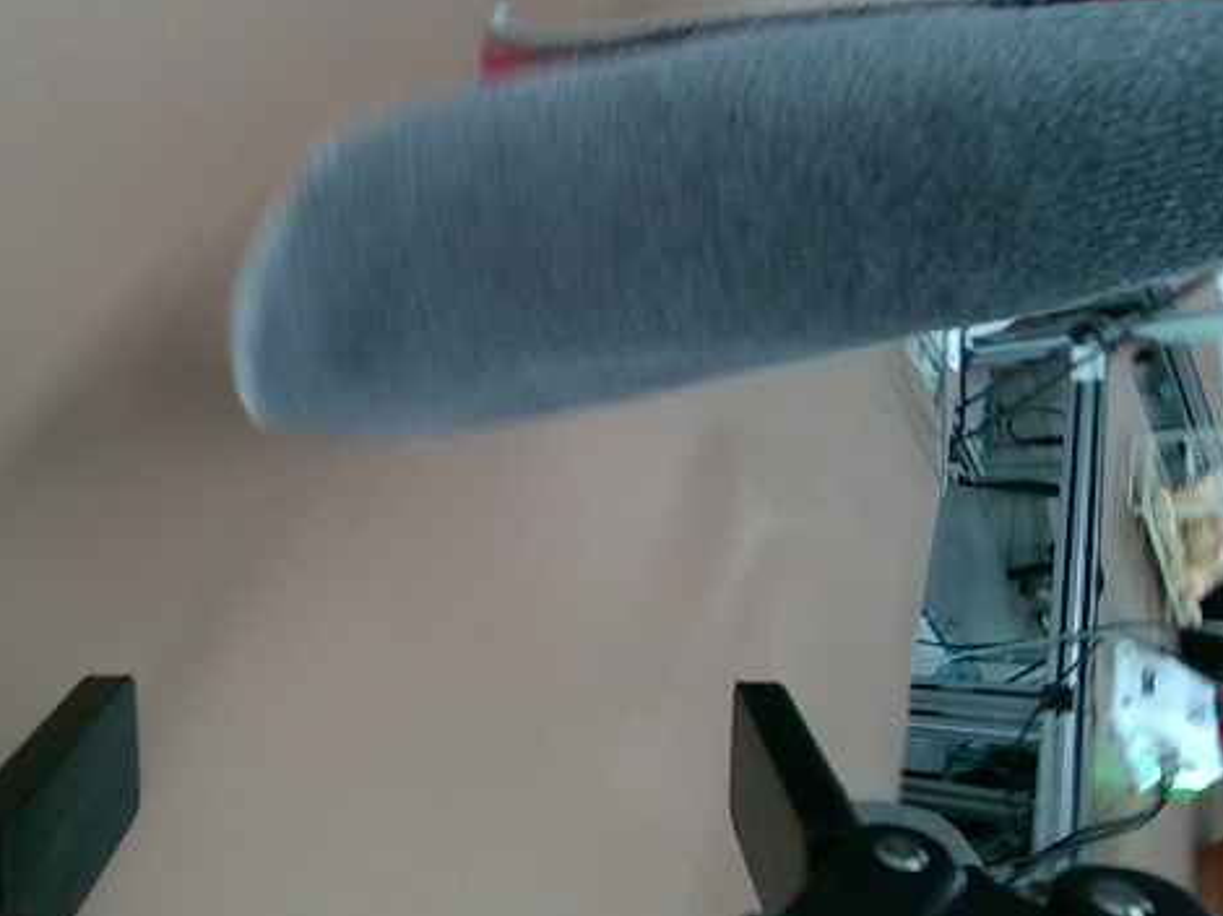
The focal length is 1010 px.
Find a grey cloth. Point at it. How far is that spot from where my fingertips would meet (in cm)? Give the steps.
Where the fingertips would meet: at (439, 702), depth ≈ 16.4 cm
Grey cloth: at (625, 225), depth ≈ 22.4 cm
Forward = object depth − fingertip depth = 22.4 − 16.4 = 6.0 cm
Right of the fingertips ≈ 3.8 cm
Down from the fingertips ≈ -8.4 cm
Total distance = √(forward² + right² + down²) = √(6.0² + 3.8² + (-8.4)²) = 11.0 cm
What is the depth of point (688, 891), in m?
0.60
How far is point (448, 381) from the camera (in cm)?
25.3
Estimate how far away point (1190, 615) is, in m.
1.88
